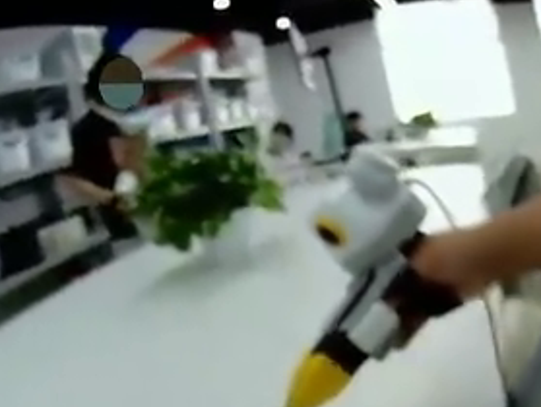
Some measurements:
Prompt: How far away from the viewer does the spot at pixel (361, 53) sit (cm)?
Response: About 523.6 cm

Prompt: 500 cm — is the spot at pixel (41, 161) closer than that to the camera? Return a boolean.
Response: True

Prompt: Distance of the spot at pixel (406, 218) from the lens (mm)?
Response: About 282 mm

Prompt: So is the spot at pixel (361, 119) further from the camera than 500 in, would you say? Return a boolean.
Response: False

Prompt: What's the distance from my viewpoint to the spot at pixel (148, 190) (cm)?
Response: About 93.6 cm

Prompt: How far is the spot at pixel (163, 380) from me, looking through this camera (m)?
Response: About 0.512 m

